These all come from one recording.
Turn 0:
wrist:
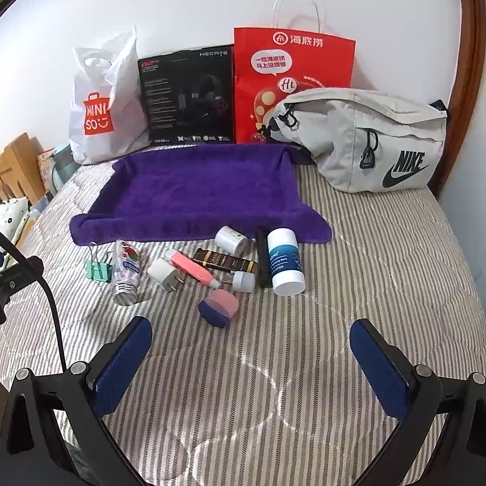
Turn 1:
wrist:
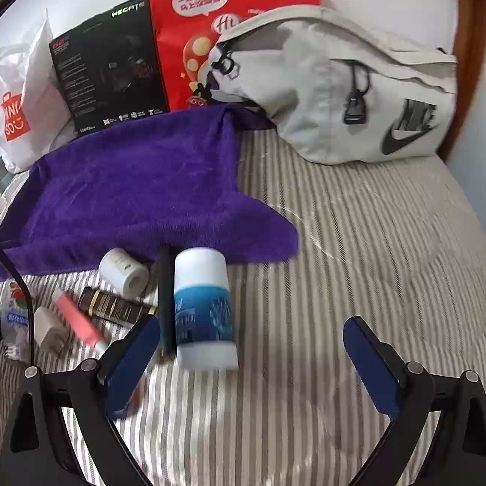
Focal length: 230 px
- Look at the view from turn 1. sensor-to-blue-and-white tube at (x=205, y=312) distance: 12.4 cm
